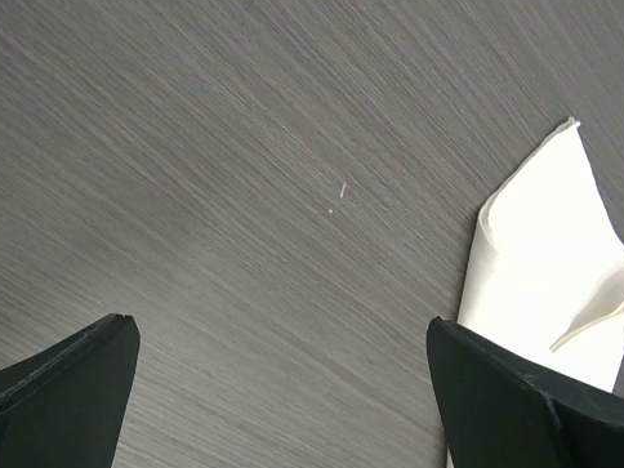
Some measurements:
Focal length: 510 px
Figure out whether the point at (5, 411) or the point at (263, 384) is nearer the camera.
Pretty sure it's the point at (5, 411).

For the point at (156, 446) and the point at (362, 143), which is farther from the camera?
The point at (362, 143) sits farther back.

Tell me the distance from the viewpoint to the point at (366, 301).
14.6 in, roughly.

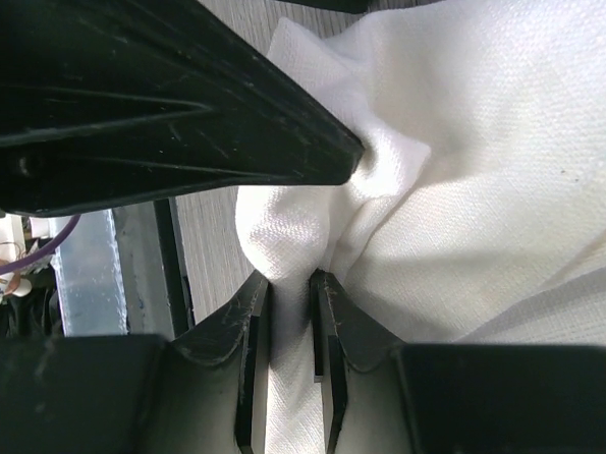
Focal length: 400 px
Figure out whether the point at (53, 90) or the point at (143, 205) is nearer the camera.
Pretty sure it's the point at (53, 90).

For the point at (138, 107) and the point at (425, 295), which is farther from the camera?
The point at (425, 295) sits farther back.

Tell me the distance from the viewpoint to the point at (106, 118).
2.9 in, roughly.

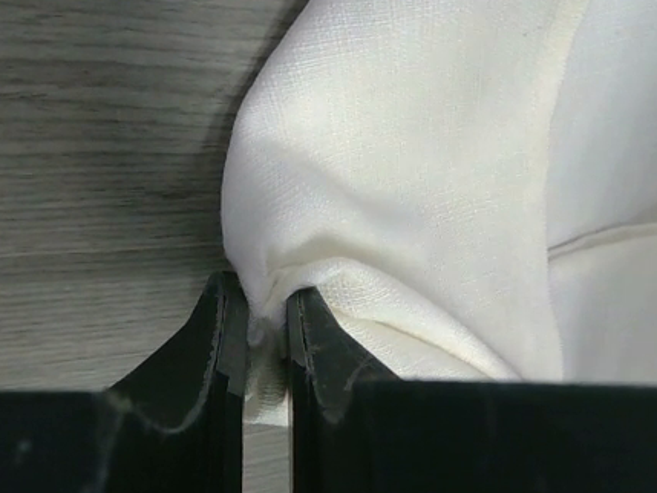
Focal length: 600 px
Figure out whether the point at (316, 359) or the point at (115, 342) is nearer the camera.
Pretty sure it's the point at (316, 359).

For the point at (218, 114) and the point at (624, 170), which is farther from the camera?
The point at (624, 170) sits farther back.

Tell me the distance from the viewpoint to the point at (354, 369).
3.4 in, roughly.

